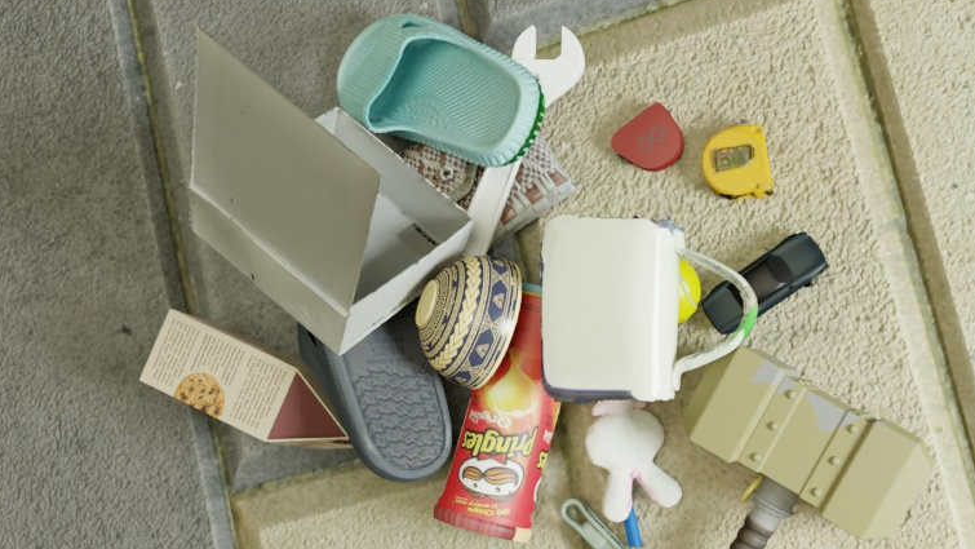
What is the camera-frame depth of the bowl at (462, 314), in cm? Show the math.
Edges: (468, 256), (468, 389)
True size across the view ≈ 11.2 cm
Size in pixels = 389 - 256 = 133 px
Focal length ≈ 1180 px
Depth = focal length × true size / size in pixels = 1180 × 11.2 / 133 = 99.4 cm
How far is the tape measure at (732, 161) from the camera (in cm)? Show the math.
Edges: (738, 125), (737, 198)
True size across the view ≈ 6.4 cm
Size in pixels = √((738 - 737)² + (198 - 125)²) = 73 px
Depth = focal length × true size / size in pixels = 1180 × 6.4 / 73 = 103.5 cm
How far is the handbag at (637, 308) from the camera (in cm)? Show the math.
Edges: (542, 308), (757, 308)
True size across the view ≈ 17.3 cm
Size in pixels = 757 - 542 = 215 px
Depth = focal length × true size / size in pixels = 1180 × 17.3 / 215 = 94.9 cm
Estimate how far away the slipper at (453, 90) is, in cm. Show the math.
Edges: (342, 58), (540, 123)
True size across the view ≈ 18.2 cm
Size in pixels = √((540 - 342)² + (123 - 58)²) = 208 px
Depth = focal length × true size / size in pixels = 1180 × 18.2 / 208 = 103.2 cm
